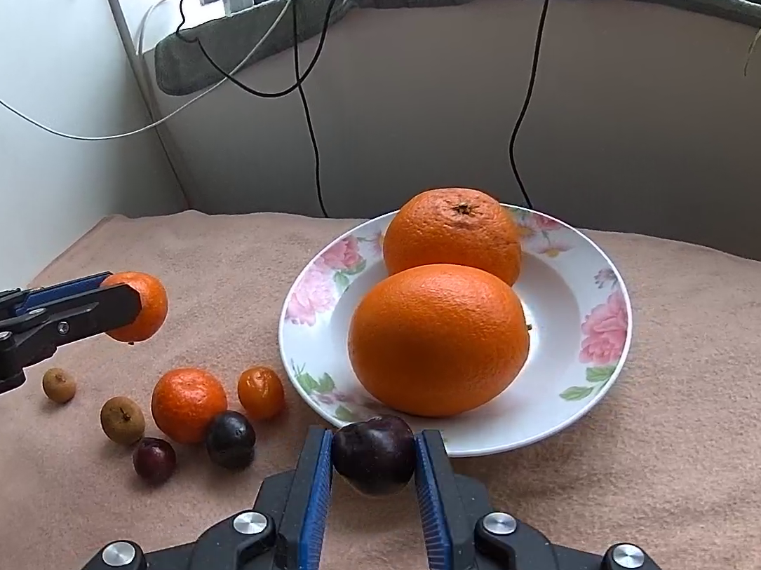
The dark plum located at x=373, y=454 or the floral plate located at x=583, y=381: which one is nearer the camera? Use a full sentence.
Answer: Between the dark plum located at x=373, y=454 and the floral plate located at x=583, y=381, the lens is nearest to the dark plum.
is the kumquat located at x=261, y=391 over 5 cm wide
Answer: no
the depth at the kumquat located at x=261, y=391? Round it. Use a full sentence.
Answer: The distance from the camera to the kumquat located at x=261, y=391 is 21 cm.
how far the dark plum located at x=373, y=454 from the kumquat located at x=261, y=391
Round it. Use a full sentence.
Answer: Between the dark plum located at x=373, y=454 and the kumquat located at x=261, y=391, the distance is 11 cm.
